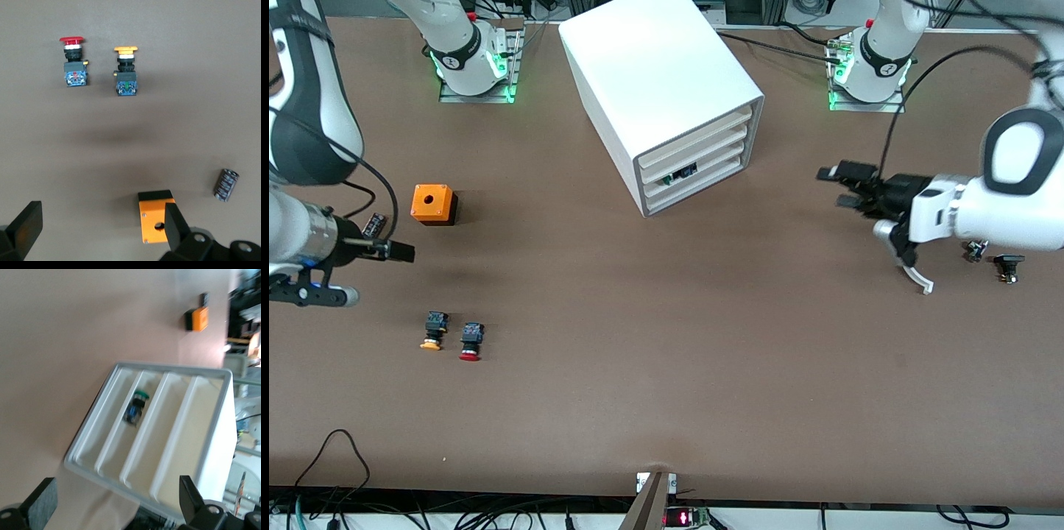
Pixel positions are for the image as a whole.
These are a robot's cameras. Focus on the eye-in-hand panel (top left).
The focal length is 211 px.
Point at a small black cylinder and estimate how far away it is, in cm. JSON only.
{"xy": [226, 185], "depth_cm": 42.5}
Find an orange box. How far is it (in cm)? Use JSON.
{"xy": [156, 223], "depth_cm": 40.6}
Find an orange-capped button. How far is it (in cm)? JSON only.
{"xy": [126, 70], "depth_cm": 35.0}
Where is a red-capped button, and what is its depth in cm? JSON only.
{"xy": [74, 62], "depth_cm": 34.2}
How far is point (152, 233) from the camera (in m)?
0.414
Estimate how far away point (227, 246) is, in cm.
50.8
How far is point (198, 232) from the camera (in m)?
0.107
